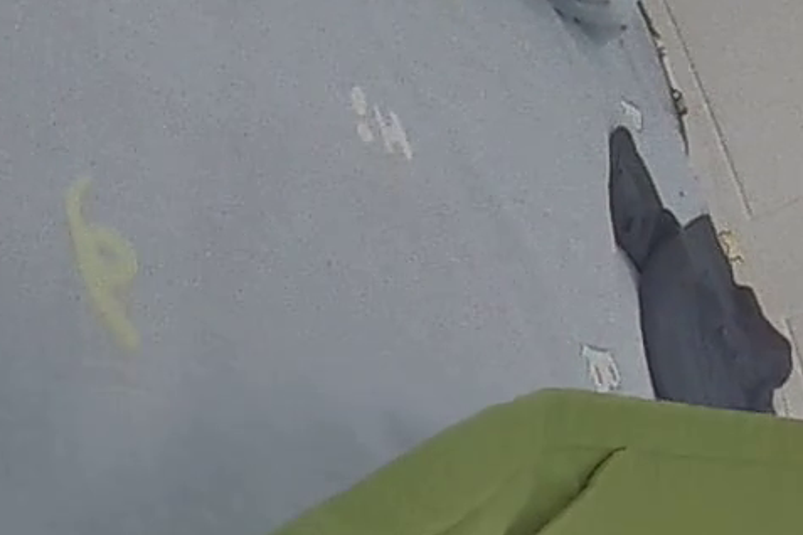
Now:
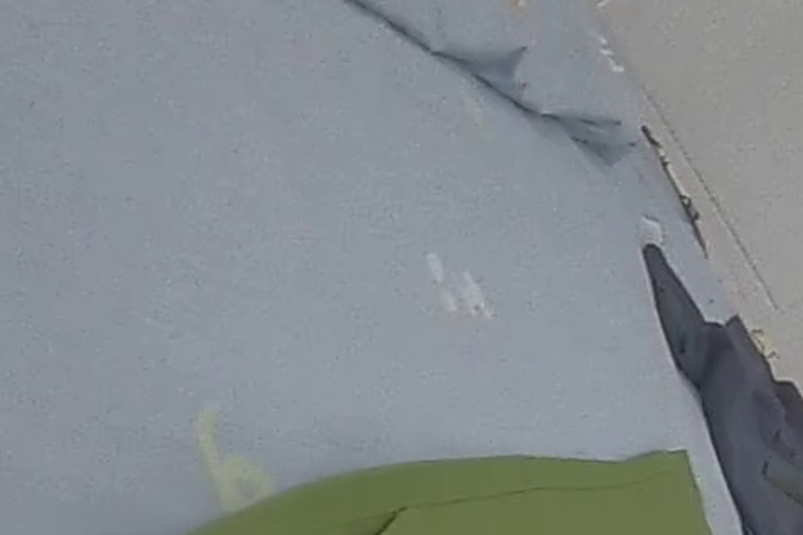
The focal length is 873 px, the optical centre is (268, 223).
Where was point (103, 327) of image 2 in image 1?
out of view
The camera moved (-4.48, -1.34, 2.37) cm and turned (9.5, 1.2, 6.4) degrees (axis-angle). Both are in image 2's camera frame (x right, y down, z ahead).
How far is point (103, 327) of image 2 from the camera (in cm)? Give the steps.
Match in image 1: out of view, so can't triangulate
Depth by eye ≈ 21.6 cm
